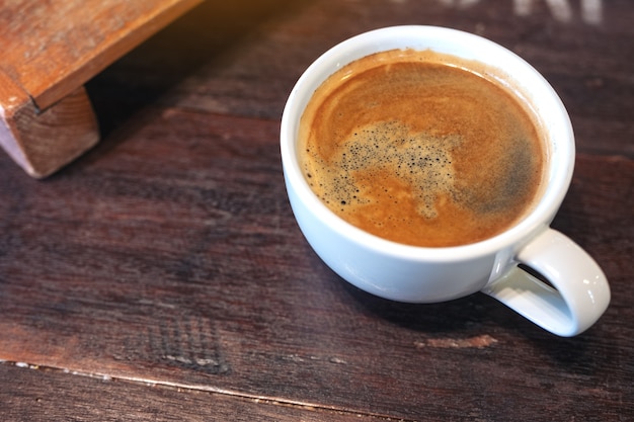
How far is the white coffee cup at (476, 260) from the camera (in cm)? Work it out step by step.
Opposite edges: (282, 167), (574, 167)
True size ≈ 9.7 cm
Size in the image = 574 - 282 = 292 px
Focal length ≈ 930 px
Distance = focal length · true size / size in the image = 930 · 9.7 / 292 = 30.9 cm
